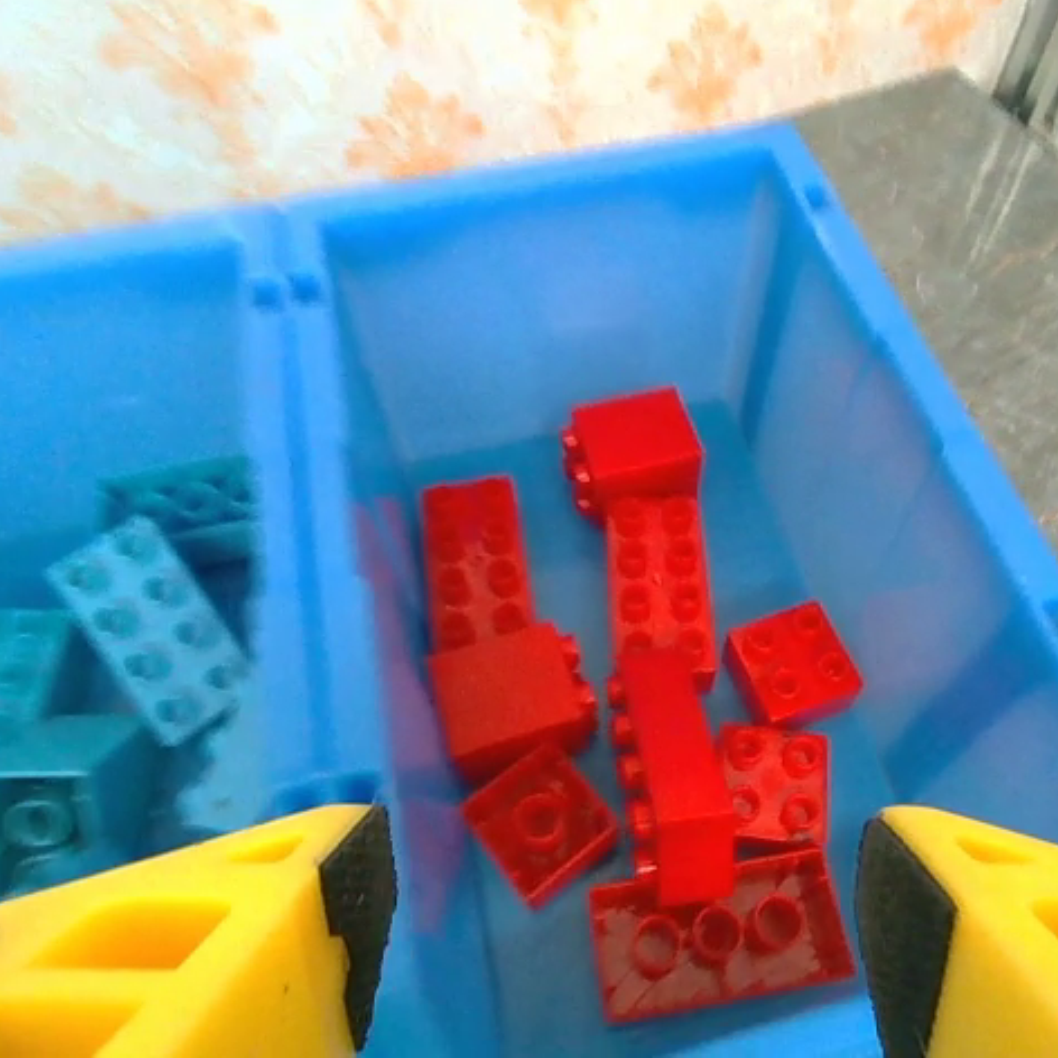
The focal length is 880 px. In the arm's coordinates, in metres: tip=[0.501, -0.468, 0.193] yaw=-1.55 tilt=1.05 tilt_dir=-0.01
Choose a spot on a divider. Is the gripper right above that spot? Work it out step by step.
Divider: at (301, 431)
Where the gripper would land: (598, 1002)
Gap right in the picture ≈ -0.072 m
Gap up in the picture ≈ 0.107 m
Picture right, in the arm's axes = (cos(yaw), sin(yaw)) = (cos(-1.55), sin(-1.55)) = (0.021, -1.000)
Picture up, in the arm's axes = (-sin(yaw), cos(yaw)) = (1.000, 0.021)
Move = gap right × picture right + gap up × picture up = -0.072 × (0.021, -1.000) + 0.107 × (1.000, 0.021) = (0.105, 0.074) m
New position = tip + move = (0.501, -0.468) + (0.105, 0.074) = (0.606, -0.394) m
Distance to move = √(0.105² + 0.074²) = 0.128 m
Lined up (within 0.02 m)? 0.128 ≥ 0.02, so no
